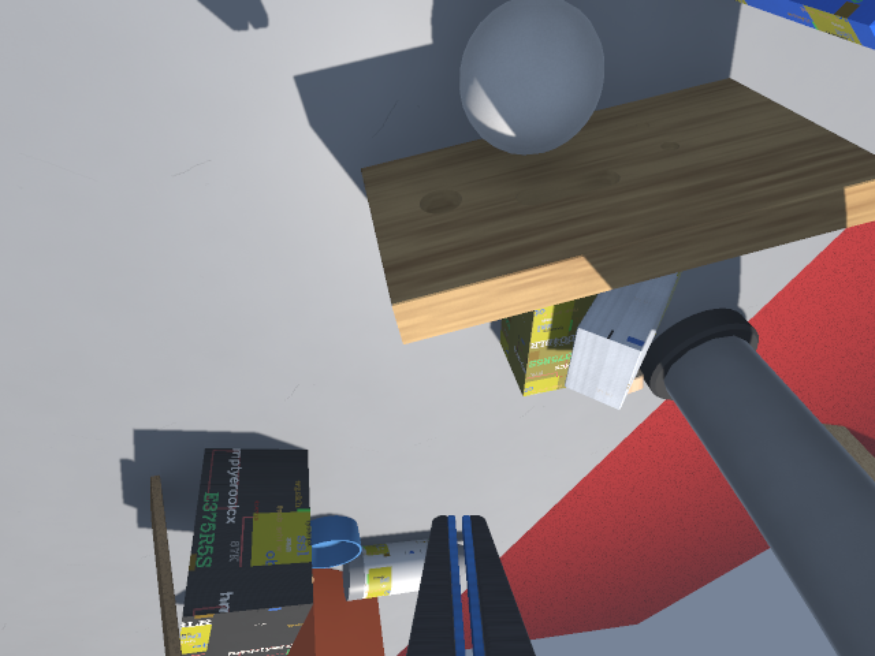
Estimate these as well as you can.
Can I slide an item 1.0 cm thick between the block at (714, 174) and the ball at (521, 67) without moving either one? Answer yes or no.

no

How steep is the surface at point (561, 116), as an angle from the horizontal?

11°

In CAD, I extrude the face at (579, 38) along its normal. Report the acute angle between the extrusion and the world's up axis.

49°

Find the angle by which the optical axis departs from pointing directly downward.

46°

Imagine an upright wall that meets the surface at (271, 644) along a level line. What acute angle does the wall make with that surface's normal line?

0°

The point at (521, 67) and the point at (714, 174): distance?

8.7 cm

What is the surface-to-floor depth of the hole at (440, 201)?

0.8 cm

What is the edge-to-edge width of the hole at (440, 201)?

1.8 cm

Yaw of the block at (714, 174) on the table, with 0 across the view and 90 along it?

9°

